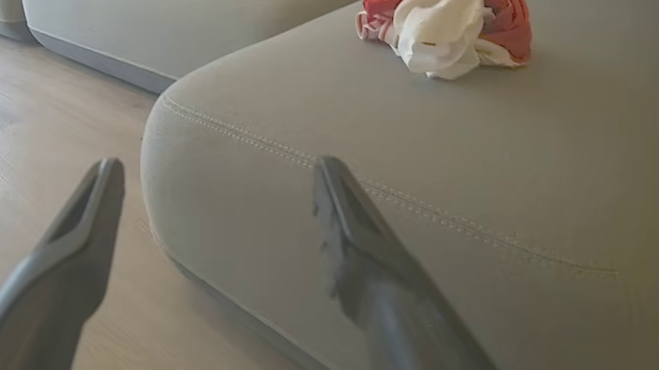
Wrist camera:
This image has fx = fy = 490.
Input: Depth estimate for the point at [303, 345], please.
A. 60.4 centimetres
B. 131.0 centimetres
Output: A.
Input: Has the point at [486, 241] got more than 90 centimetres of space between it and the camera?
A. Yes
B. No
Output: B.
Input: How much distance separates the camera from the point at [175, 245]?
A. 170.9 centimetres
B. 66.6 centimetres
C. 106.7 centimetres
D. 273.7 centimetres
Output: B.
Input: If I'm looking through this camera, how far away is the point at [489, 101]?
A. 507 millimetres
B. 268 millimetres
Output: A.
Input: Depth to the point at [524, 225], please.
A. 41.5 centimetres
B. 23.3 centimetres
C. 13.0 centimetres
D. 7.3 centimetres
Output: A.
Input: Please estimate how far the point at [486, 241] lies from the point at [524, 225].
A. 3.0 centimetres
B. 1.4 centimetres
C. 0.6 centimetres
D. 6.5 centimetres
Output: A.
